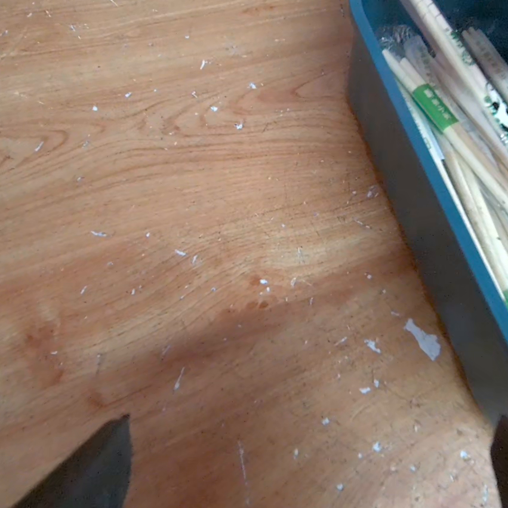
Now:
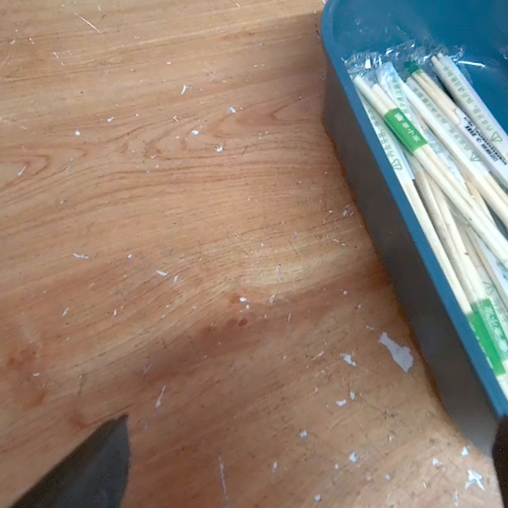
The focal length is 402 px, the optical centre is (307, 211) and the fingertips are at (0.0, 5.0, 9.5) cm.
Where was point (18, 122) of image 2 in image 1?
[35, 97]
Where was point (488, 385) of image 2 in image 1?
out of view
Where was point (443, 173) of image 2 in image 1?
[474, 153]
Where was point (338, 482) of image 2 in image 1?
[361, 471]
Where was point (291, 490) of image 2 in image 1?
[312, 478]
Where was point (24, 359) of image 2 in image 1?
[41, 337]
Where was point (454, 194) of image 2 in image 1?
[486, 176]
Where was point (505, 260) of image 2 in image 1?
out of view
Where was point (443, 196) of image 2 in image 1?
[474, 177]
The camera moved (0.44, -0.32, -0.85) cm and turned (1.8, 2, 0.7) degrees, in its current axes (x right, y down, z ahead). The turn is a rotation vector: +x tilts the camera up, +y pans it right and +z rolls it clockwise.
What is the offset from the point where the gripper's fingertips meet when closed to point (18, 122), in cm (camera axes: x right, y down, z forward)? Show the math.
Same point in image 1: (35, 97)
Lens distortion: small, but non-square pixels can throw off triangulation
Estimated depth ≈ 22.1 cm
Right of the camera ≈ -16.0 cm
Down from the camera ≈ -4.6 cm
Offset = (right, down, depth) - fingertips = (-16.0, -4.6, 22.1) - (0.0, 5.0, 9.5) = (-16.0, -9.6, 12.6) cm
Would the fingertips close on that exact spot? no
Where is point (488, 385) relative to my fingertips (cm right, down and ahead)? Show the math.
Same point in image 1: out of view, so can't triangulate
Estimated depth ≈ 13.3 cm
Right of the camera ≈ 6.0 cm
Down from the camera ≈ 5.4 cm
Offset = (right, down, depth) - fingertips = (6.0, 5.4, 13.3) - (0.0, 5.0, 9.5) = (6.0, 0.4, 3.8) cm
Would the fingertips close on that exact spot? no
